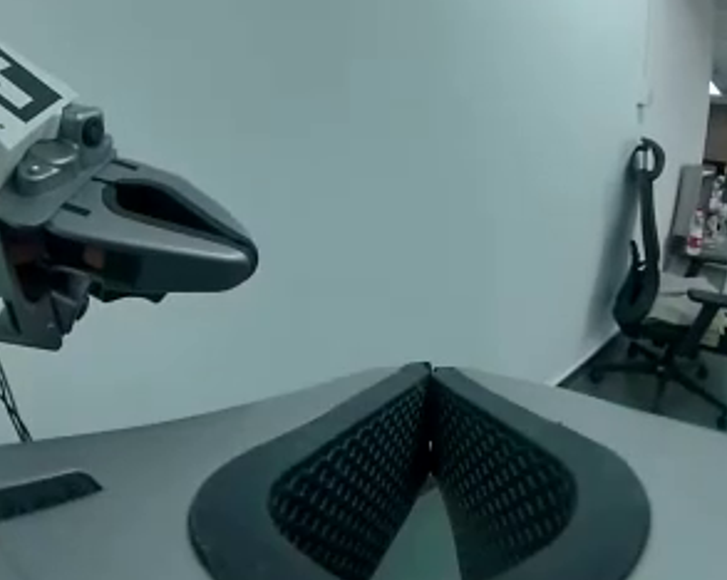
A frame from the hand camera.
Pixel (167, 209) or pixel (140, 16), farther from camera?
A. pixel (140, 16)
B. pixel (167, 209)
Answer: A. pixel (140, 16)
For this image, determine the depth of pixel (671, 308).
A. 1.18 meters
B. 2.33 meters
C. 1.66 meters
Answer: A. 1.18 meters
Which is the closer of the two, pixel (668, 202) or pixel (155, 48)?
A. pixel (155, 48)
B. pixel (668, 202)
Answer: A. pixel (155, 48)
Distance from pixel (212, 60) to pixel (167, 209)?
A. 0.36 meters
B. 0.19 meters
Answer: A. 0.36 meters
